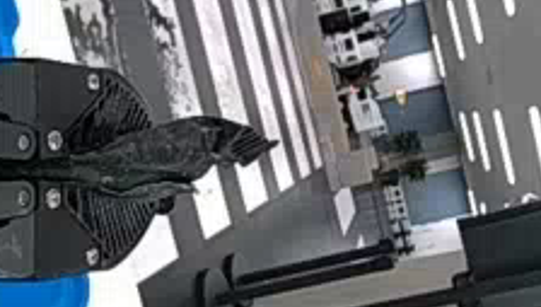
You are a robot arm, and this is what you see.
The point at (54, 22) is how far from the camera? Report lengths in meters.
0.544m
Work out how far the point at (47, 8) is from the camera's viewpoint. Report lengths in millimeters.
539mm
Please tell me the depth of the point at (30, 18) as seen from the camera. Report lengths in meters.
0.510m
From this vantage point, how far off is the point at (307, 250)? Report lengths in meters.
4.587m
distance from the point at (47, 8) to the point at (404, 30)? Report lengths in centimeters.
1162.3cm
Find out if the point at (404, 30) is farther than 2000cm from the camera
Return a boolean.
false
